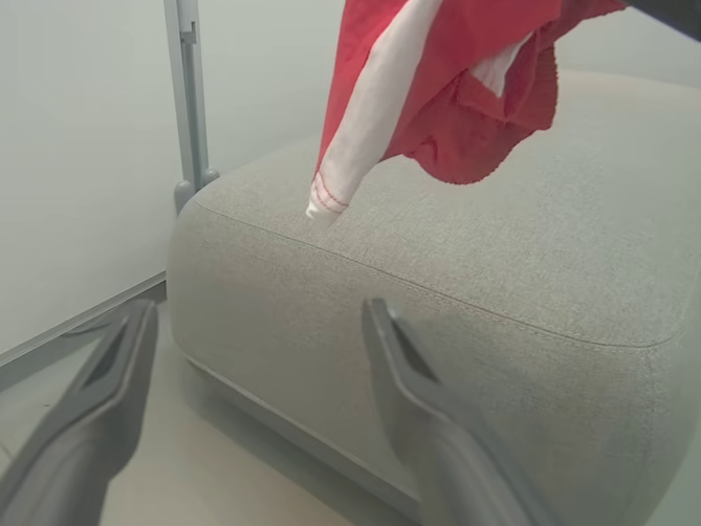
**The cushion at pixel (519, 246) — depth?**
18.1 in

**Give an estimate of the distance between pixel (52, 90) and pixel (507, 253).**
23.5 in

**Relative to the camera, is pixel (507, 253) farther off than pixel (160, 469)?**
no

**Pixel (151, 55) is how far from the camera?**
29.0 in

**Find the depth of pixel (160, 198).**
33.7 in

